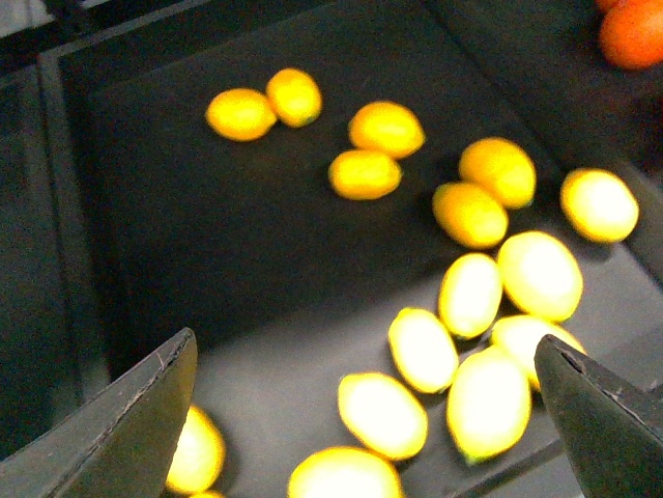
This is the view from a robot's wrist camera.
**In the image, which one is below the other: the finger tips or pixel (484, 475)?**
Pixel (484, 475).

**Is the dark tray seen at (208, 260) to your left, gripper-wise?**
Yes.

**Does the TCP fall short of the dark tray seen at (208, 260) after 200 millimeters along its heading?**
Yes.

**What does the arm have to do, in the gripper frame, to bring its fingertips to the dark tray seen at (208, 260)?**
Left: 153 millimeters / down: 178 millimeters / forward: 336 millimeters.

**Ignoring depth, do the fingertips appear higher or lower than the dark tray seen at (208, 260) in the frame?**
Lower.

